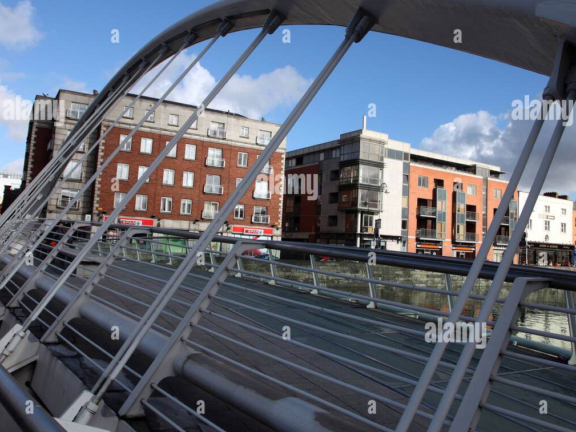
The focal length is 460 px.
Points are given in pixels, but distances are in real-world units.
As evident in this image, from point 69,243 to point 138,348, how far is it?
3086 millimetres

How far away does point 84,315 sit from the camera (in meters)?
4.14

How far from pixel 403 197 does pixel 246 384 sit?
43.5m

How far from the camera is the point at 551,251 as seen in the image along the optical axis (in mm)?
51158

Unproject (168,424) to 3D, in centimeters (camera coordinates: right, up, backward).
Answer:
(-69, -120, -266)

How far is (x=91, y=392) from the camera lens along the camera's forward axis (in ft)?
9.33

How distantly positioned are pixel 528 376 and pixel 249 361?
239 centimetres

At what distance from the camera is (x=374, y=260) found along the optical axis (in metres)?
2.47

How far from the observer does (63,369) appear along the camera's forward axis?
3.73m

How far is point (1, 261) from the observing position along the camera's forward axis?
8.83 m

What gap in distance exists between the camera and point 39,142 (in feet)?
109

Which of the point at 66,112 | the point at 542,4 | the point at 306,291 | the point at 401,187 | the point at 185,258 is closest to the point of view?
the point at 542,4

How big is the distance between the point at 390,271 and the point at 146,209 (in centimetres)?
1899

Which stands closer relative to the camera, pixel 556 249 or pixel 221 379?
pixel 221 379

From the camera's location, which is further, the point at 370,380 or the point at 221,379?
the point at 370,380

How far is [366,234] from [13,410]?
42.1 metres

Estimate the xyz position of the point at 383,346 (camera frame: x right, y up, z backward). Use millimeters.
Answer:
(417, -569, -2012)

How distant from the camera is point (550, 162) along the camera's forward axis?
200 cm

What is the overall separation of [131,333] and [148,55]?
263 inches

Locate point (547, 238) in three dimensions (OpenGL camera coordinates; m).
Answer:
(28.69, -2.45, -50.99)

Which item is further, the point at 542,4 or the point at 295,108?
the point at 295,108

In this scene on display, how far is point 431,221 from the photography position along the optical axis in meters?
45.8

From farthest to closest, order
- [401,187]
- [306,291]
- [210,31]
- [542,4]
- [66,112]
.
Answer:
1. [401,187]
2. [66,112]
3. [306,291]
4. [210,31]
5. [542,4]
